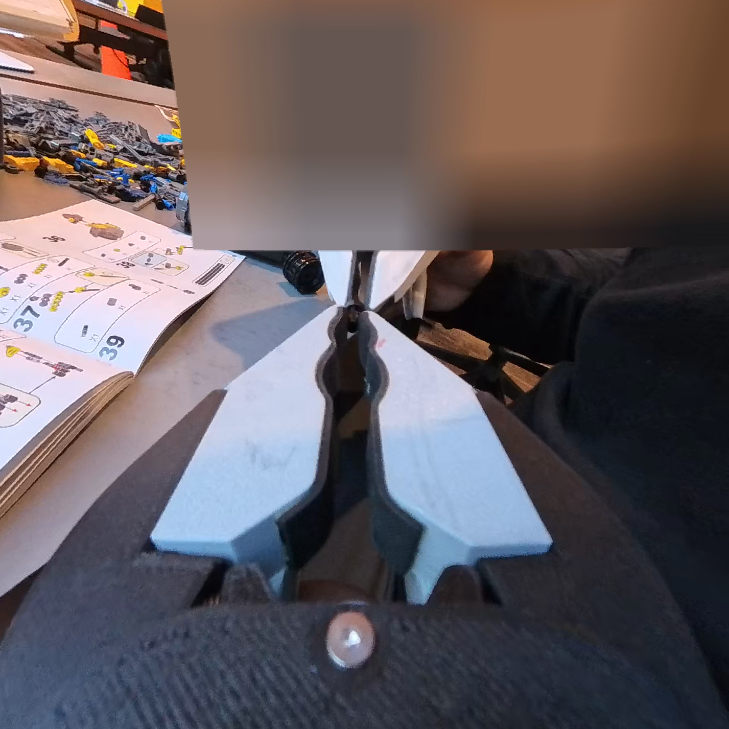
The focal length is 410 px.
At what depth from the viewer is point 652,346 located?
0.704 feet

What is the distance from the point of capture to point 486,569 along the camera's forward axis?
6.3cm

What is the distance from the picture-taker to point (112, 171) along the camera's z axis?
374mm

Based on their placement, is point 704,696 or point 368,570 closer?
point 704,696

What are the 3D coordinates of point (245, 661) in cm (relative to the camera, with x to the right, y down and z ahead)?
(-1.4, 3.5, 4.9)

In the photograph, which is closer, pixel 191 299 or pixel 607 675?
pixel 607 675

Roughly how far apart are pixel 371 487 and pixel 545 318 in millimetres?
302

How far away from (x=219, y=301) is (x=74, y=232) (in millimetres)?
108

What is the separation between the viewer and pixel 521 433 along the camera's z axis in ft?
0.280

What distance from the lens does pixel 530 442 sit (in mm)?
83

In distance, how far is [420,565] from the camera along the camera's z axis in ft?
0.238

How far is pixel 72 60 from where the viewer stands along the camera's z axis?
151.34 inches

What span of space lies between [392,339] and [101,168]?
15.86 inches

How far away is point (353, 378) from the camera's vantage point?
0.266m

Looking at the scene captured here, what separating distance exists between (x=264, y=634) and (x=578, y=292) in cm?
34.2

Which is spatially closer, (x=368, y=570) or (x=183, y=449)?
(x=183, y=449)

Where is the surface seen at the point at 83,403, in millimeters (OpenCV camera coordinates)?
(-105, 15, 152)

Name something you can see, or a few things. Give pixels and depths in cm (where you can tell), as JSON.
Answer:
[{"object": "grey bench", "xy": [193, 372], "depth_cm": 21.1}, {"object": "small black pin", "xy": [351, 325]}, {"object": "black ribbed cylinder", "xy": [304, 272], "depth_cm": 31.6}, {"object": "dark garment", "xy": [713, 446], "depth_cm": 17.6}]
